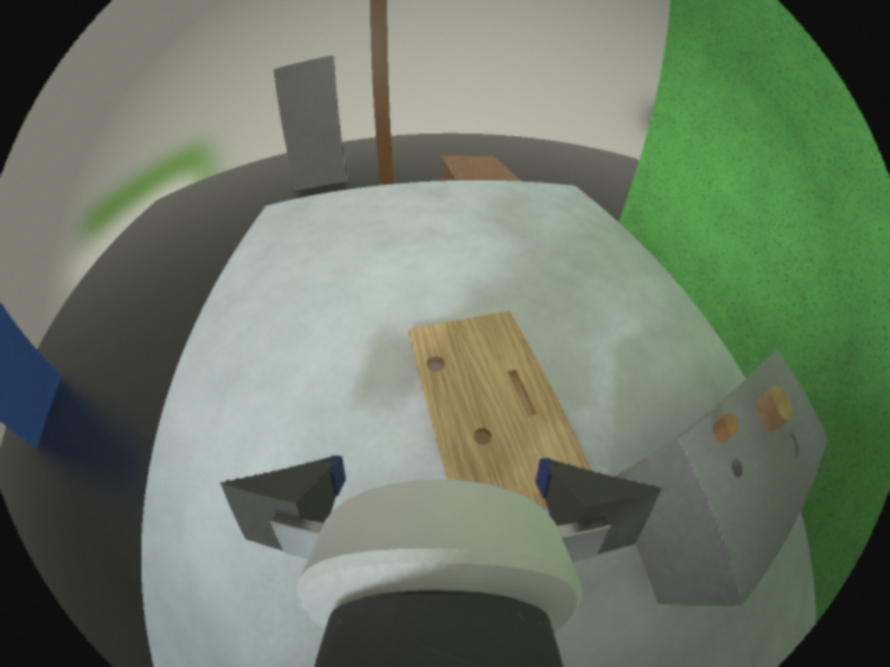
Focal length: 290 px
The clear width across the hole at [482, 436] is 1.3 cm.
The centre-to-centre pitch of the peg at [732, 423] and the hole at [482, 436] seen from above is 13.8 cm.
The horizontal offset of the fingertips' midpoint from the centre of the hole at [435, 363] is 9.5 cm.
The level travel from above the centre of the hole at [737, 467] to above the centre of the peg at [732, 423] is 2.6 cm.
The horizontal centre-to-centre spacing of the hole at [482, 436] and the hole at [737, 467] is 15.3 cm.
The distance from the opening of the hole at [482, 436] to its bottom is 0.8 cm.
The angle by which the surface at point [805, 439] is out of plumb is 90 degrees.
